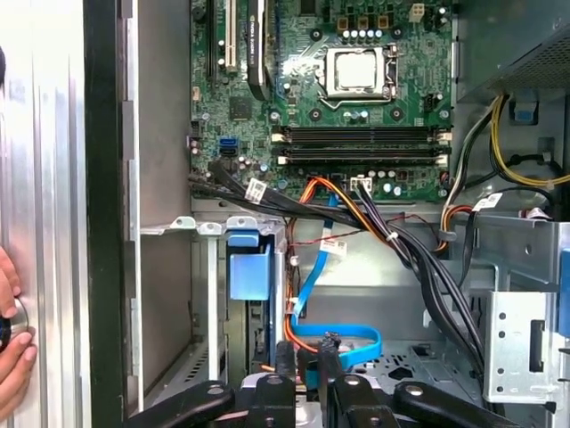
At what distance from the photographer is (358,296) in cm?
35.4

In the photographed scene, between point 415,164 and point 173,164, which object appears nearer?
point 173,164

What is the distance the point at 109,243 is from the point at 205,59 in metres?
0.22

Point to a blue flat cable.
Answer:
(361, 357)

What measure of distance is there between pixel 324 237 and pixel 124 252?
0.15 metres

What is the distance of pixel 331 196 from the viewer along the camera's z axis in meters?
0.30

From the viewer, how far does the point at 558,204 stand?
0.30m

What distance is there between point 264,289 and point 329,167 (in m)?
0.16

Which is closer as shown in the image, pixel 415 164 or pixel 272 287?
pixel 272 287

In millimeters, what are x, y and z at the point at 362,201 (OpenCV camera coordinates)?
(65, -15, 289)

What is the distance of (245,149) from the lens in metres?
0.34

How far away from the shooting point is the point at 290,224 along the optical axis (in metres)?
0.28

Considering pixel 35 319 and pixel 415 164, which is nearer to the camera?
pixel 415 164

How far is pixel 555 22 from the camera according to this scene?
0.20 m

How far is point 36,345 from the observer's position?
0.38 meters

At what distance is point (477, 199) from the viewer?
33.3 cm

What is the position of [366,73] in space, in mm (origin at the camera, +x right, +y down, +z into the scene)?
(76, -133, 321)

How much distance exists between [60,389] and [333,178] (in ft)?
1.22
